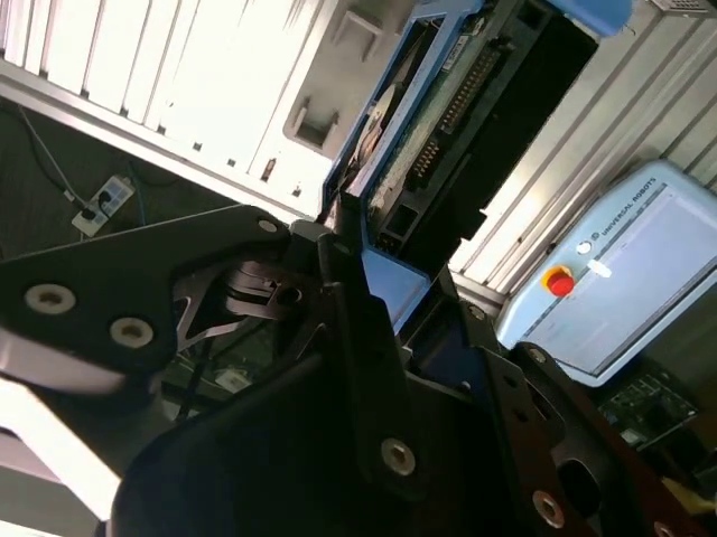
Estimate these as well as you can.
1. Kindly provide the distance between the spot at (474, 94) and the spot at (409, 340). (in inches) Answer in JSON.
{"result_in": 3}
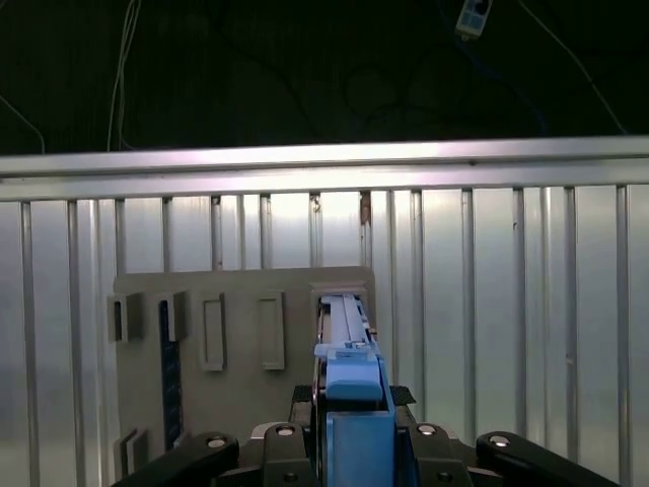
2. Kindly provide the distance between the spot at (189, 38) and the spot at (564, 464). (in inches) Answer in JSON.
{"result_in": 53}
